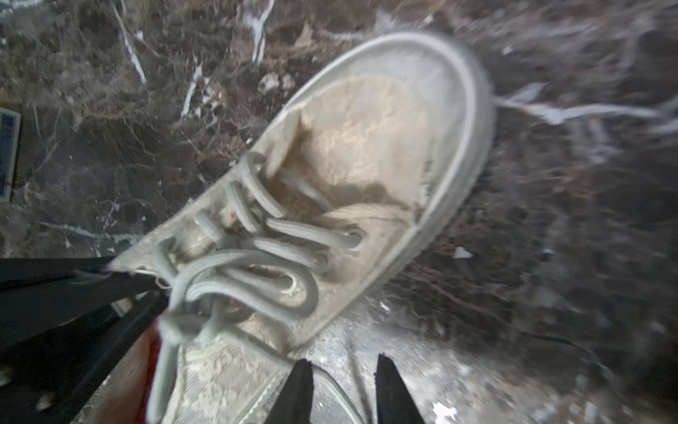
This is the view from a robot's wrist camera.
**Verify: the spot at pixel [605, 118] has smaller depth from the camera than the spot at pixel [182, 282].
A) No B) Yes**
A

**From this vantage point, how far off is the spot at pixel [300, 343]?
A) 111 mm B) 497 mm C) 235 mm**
A

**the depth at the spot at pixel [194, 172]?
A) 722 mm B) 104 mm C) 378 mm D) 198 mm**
D

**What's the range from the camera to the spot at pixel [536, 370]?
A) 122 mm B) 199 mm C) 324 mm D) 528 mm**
A

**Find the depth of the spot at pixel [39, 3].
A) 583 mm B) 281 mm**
B

